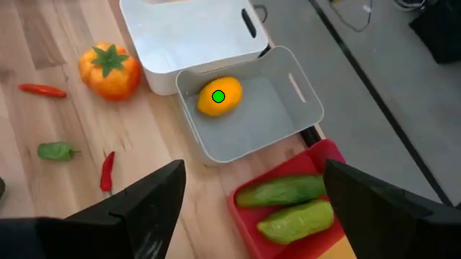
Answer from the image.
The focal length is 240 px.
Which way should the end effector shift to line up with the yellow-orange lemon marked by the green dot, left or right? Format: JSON {"estimate": "left"}
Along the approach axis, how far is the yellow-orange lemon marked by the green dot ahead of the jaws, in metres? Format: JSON {"estimate_m": 0.251}
